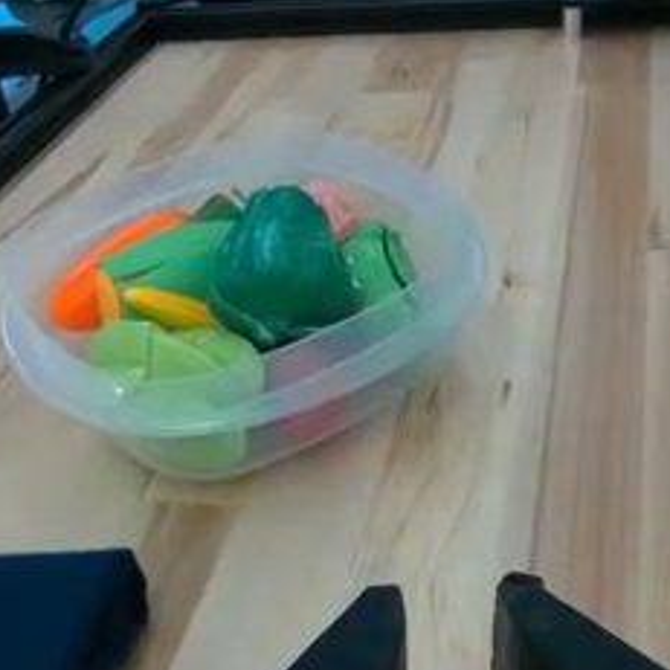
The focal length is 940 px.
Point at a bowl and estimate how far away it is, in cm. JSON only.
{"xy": [207, 424], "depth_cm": 29.8}
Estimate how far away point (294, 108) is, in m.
0.58
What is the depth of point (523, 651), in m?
0.09
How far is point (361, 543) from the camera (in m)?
0.30
